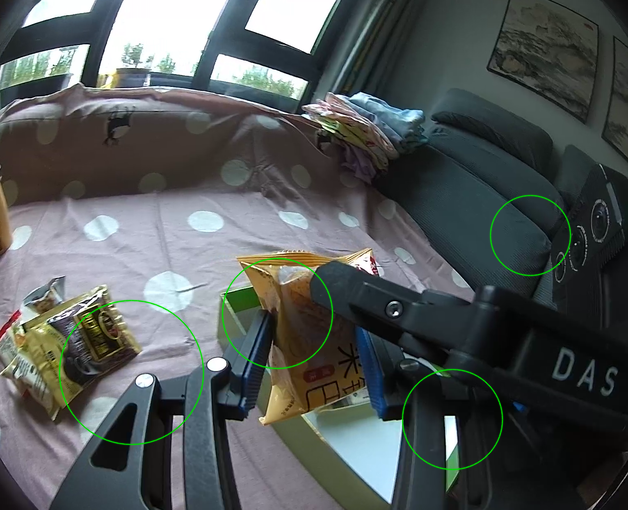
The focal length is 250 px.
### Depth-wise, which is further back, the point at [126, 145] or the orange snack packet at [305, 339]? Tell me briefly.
The point at [126, 145], by depth.

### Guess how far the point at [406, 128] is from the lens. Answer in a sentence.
The camera is 29.4 inches from the point at [406, 128].

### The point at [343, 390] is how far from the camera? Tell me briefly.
Depth: 4.4 inches.

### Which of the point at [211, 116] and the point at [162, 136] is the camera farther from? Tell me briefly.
The point at [211, 116].

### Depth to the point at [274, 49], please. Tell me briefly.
39.5 inches.

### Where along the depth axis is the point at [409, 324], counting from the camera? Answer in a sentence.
The camera is 2.5 inches from the point at [409, 324].

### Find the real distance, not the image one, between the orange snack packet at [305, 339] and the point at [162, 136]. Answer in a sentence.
That's roughly 22.9 inches.

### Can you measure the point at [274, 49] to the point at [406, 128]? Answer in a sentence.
The distance is about 35.0 inches.

